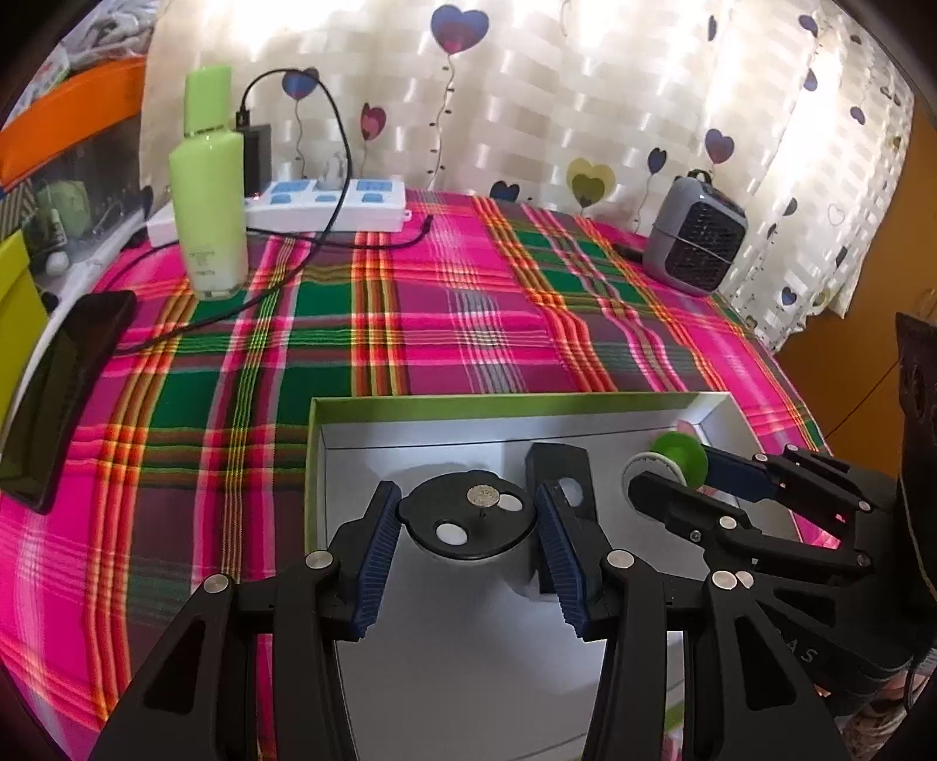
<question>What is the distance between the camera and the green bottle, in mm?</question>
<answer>125 mm from the camera.</answer>
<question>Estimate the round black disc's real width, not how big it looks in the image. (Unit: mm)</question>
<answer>Somewhere near 40 mm.</answer>
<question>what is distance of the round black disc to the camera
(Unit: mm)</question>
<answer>That's 107 mm.</answer>
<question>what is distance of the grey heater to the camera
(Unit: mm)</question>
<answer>It's about 307 mm away.</answer>
